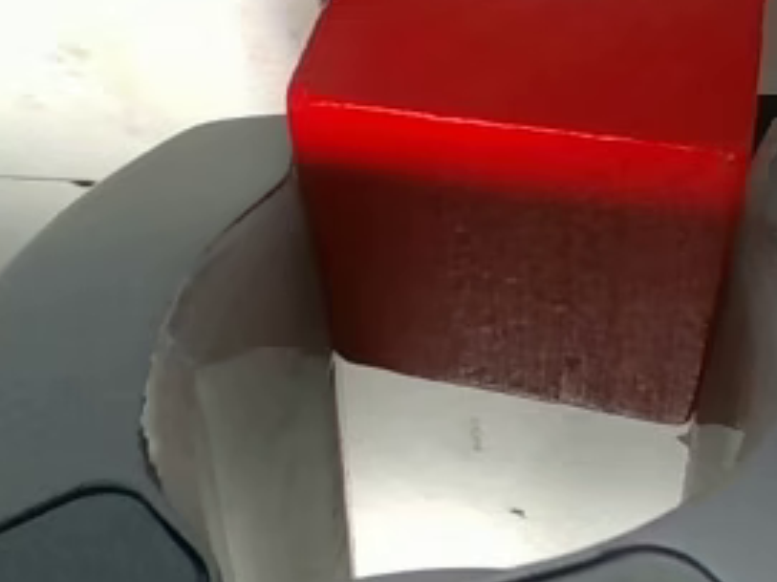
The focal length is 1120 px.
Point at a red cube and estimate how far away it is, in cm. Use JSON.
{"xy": [526, 87], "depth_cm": 9.7}
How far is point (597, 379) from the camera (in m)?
0.110
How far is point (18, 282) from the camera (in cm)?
9.4
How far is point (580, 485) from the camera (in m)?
0.238
